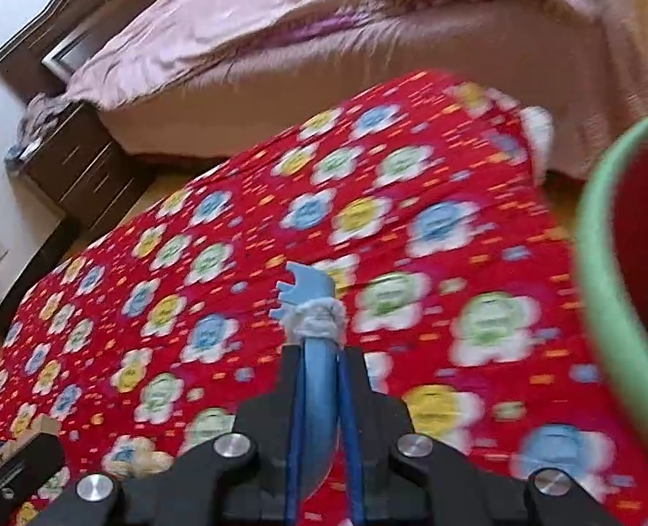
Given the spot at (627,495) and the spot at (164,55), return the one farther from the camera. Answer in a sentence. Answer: Between the spot at (164,55) and the spot at (627,495), the one that lies farther from the camera is the spot at (164,55).
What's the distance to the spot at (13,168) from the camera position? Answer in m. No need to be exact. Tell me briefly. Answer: From the lens, the spot at (13,168) is about 1.6m away.
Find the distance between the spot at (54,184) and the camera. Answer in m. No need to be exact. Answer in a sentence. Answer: From the viewpoint of this photo, the spot at (54,184) is 1.6m away.
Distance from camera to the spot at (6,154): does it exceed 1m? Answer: Yes
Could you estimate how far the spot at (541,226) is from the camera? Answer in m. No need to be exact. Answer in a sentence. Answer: From where the picture was taken, the spot at (541,226) is about 0.2m away.
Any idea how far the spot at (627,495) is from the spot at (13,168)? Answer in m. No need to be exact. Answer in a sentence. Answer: The 3D distance between the spot at (627,495) and the spot at (13,168) comes to 2.2m.
